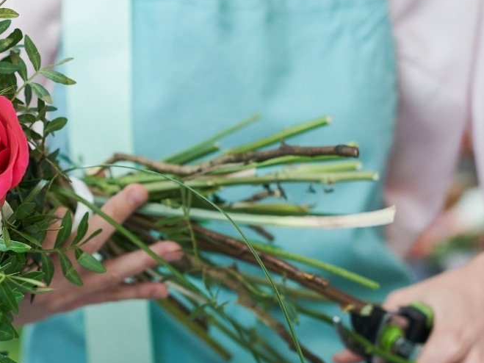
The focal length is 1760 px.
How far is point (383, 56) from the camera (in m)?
1.293
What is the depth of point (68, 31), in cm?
127.5
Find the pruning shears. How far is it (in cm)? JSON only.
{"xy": [387, 335], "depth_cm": 113.1}
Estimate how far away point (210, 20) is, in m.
1.281
